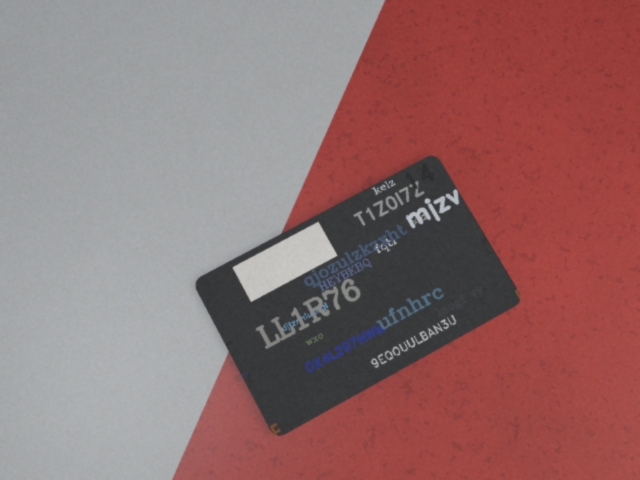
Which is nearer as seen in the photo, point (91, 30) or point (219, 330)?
point (219, 330)

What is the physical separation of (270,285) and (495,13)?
116 mm

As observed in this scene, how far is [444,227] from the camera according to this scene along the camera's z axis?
0.304m

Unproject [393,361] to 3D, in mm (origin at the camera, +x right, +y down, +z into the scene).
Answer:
(22, 36, 295)

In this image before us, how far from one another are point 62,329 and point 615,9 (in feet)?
0.669

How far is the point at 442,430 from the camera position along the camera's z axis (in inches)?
11.50

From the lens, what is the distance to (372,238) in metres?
0.303

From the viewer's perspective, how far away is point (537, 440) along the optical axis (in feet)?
0.957

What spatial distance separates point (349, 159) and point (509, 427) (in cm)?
9.5

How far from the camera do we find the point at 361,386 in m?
0.293

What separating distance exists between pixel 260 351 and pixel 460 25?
0.407 ft

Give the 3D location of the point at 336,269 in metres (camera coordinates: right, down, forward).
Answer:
(0.005, 0.009, 0.301)

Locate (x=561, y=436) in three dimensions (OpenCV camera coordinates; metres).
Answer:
(0.072, 0.058, 0.292)

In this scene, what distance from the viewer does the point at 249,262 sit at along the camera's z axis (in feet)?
0.989

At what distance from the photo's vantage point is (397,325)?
298 millimetres

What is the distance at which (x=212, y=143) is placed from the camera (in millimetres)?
311

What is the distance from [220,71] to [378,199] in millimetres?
66

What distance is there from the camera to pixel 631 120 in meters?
0.314

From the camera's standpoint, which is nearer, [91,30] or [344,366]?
[344,366]

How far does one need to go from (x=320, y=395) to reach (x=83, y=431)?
0.071m
